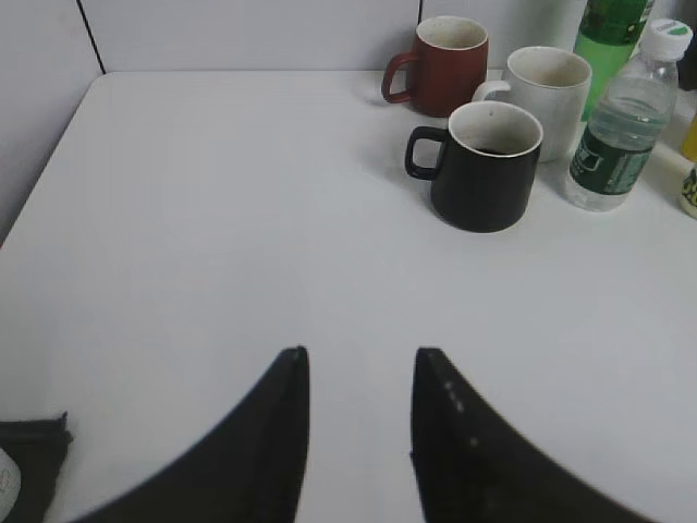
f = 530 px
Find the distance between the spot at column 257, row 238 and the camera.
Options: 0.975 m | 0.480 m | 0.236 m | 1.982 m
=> 0.480 m
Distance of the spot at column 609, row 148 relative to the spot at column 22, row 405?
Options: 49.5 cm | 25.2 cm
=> 49.5 cm
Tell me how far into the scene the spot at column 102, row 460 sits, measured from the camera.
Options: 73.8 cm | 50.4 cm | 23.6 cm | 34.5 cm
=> 34.5 cm
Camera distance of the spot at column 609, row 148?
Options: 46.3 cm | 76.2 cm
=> 46.3 cm
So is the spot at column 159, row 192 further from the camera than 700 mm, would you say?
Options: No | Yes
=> No
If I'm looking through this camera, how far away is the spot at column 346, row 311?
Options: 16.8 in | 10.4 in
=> 16.8 in
